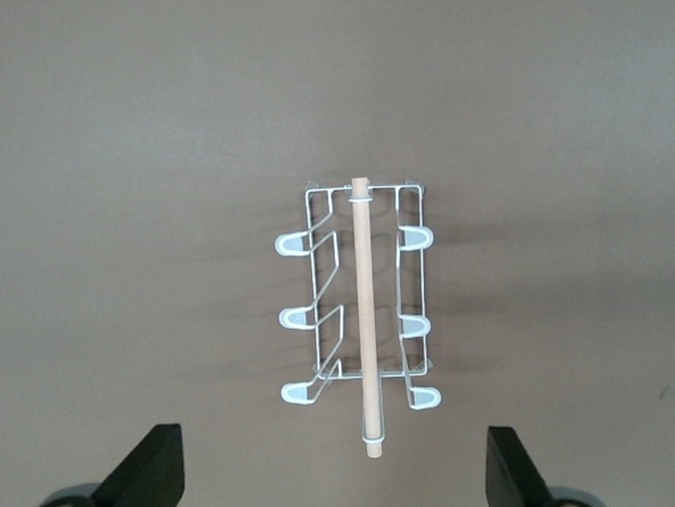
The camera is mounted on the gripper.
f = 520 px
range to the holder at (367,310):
0.440 metres
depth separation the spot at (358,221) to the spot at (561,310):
0.177 metres
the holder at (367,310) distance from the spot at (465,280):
0.211 metres
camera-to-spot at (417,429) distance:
0.640 metres
